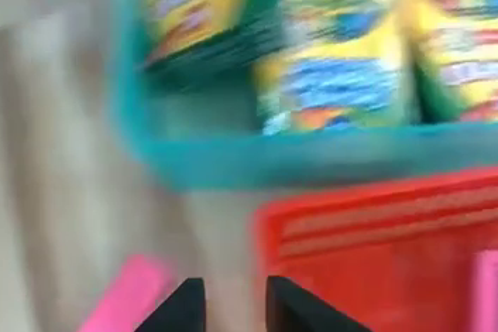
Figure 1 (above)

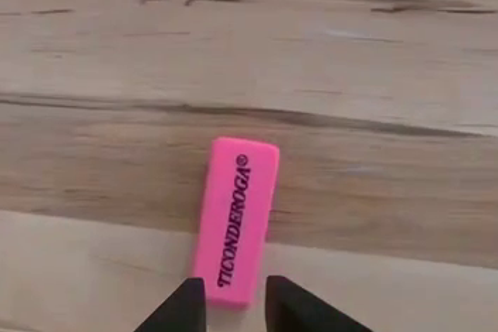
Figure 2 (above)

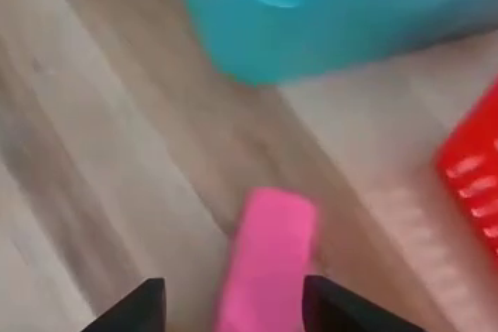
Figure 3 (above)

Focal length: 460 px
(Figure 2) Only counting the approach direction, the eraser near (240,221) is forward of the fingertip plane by 4.1 cm.
